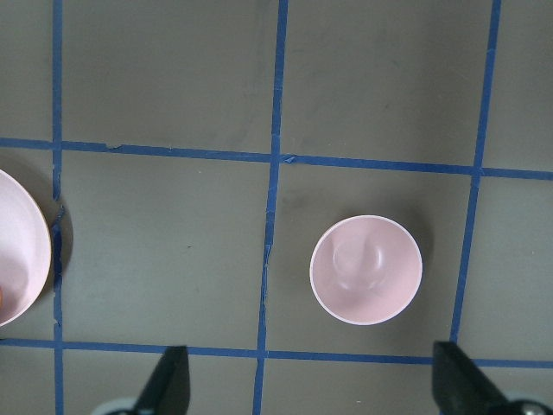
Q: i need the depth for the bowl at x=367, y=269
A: The bowl at x=367, y=269 sits about 48 cm away.
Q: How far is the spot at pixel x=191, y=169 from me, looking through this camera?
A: It's 46 cm away.
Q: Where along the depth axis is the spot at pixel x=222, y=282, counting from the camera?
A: That's 48 cm.
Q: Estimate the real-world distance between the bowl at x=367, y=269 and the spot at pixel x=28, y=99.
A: approx 43 cm
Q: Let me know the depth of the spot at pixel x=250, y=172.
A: That's 46 cm.
